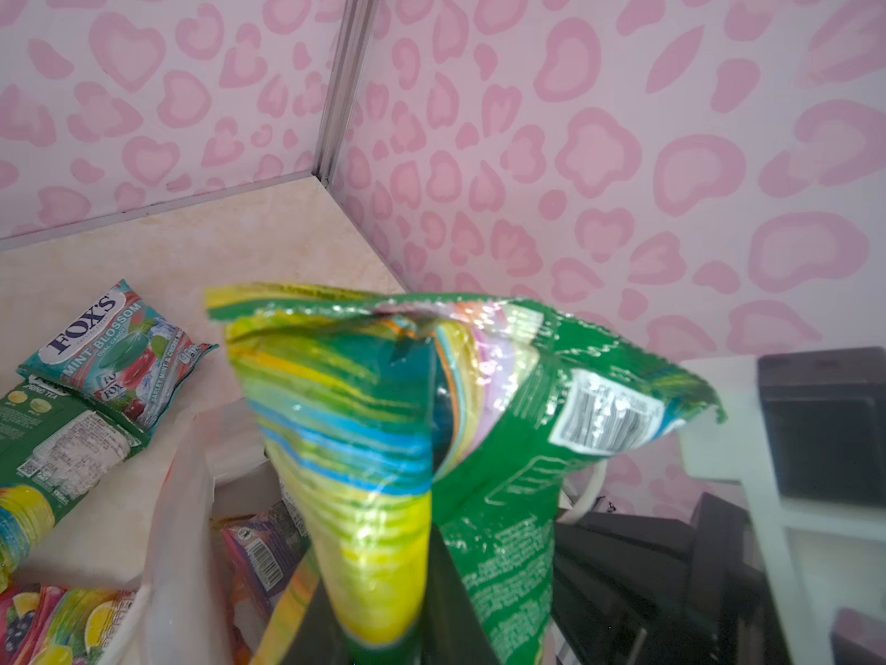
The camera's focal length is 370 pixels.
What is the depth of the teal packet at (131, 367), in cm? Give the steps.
Physical size ≈ 13.8 cm
Opposite edges: (69, 324), (173, 397)
Size in pixels = sqrt((173 - 69)^2 + (397 - 324)^2) = 127 px
Depth = focal length * physical size / size in pixels = 370 * 13.8 / 127 = 40.2 cm
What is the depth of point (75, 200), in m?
0.493
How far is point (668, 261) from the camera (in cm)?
40.7
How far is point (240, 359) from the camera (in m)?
0.060
